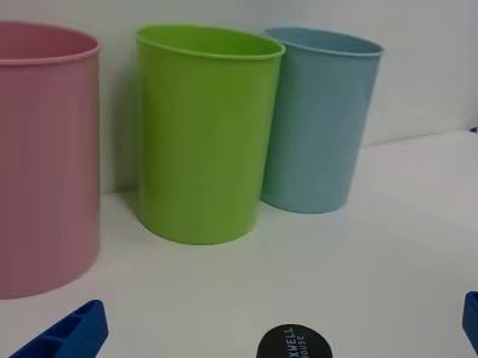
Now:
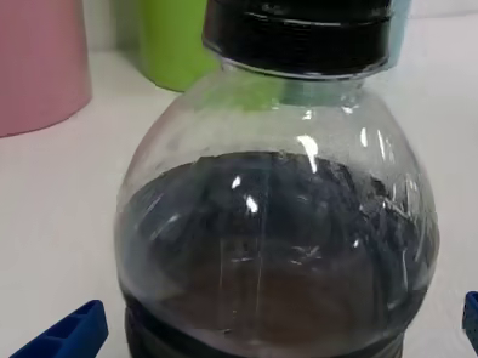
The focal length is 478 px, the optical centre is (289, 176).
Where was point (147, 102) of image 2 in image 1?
[147, 251]
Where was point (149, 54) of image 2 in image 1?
[148, 207]
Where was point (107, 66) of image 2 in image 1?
[109, 211]
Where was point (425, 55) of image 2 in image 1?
[370, 188]
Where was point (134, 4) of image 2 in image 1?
[132, 156]
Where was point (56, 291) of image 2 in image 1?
out of view
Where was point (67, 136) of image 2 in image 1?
[87, 290]
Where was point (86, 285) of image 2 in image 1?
out of view
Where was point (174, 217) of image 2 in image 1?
out of view
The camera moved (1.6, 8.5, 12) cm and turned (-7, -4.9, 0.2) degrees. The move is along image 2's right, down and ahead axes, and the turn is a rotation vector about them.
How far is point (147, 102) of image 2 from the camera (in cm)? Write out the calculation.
Match in image 1: (147, 251)
Lens distortion: small
Corrected for the turn = (147, 251) rotated by (7, 4.9, -0.2) degrees = (192, 191)
Parallax in y = 191 - 102 = 89 px
Pixels from centre = 191 - 176 = 15 px
Depth = (focal length * move down - pixels from centre * move ahead) / parallax = (478 * 8.5 - 15 * 12) / 89 = (4063 - 180) / 89 = 3883 / 89 = 43.6 cm
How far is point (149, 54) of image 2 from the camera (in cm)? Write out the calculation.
Match in image 1: (148, 207)
Lens distortion: small
Corrected for the turn = (148, 207) rotated by (7, 4.9, -0.2) degrees = (192, 149)
Parallax in y = 149 - 54 = 95 px
Pixels from centre = 149 - 176 = -27 px
Depth = (focal length * move down - pixels from centre * move ahead) / parallax = (478 * 8.5 - (-27) * 12) / 95 = (4063 - (-324)) / 95 = 4387 / 95 = 46.2 cm
